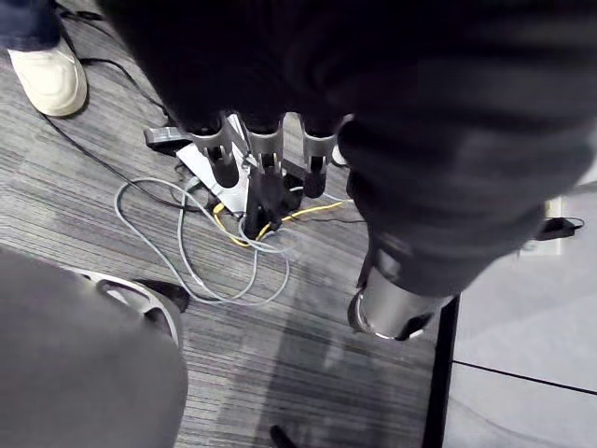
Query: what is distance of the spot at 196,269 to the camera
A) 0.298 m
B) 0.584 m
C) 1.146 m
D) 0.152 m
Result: B
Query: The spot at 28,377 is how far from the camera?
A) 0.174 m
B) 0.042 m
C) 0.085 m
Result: C
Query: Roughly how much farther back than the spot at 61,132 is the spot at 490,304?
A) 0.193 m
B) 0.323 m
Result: A
